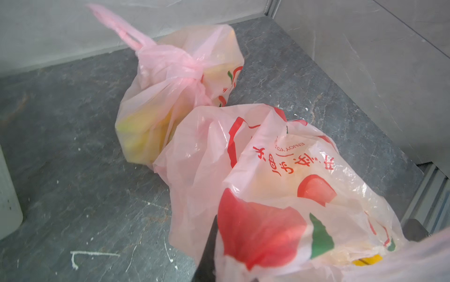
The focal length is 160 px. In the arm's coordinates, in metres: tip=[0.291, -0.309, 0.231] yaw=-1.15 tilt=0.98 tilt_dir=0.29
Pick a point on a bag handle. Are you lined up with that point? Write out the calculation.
Bag handle: pixel (135, 38)
Spot straight below the gripper: (202, 225)
Offset right in the image ≈ -0.125 m
Offset up in the image ≈ 0.232 m
Image right, in the arm's axes = (cos(yaw), sin(yaw)) = (cos(-1.15), sin(-1.15)) = (0.408, -0.913)
Image up, in the arm's axes = (-sin(yaw), cos(yaw)) = (0.913, 0.408)
Move = offset right · image right + offset up · image up = -0.125 · (0.408, -0.913) + 0.232 · (0.913, 0.408) = (0.161, 0.209) m
New position = tip + move = (0.291, -0.309) + (0.161, 0.209) = (0.452, -0.100) m
Distance to move = √(0.161² + 0.209²) = 0.264 m
Lined up (within 0.02 m)? 0.264 ≥ 0.02, so no
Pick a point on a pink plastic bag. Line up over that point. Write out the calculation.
Pink plastic bag: pixel (189, 68)
Spot straight below the gripper: (202, 225)
Offset right in the image ≈ -0.040 m
Offset up in the image ≈ 0.193 m
Image right, in the arm's axes = (cos(yaw), sin(yaw)) = (cos(-1.15), sin(-1.15)) = (0.408, -0.913)
Image up, in the arm's axes = (-sin(yaw), cos(yaw)) = (0.913, 0.408)
Move = offset right · image right + offset up · image up = -0.040 · (0.408, -0.913) + 0.193 · (0.913, 0.408) = (0.160, 0.115) m
New position = tip + move = (0.291, -0.309) + (0.160, 0.115) = (0.451, -0.194) m
Distance to move = √(0.160² + 0.115²) = 0.197 m
Lined up already (within 0.02 m)? 0.197 ≥ 0.02, so no
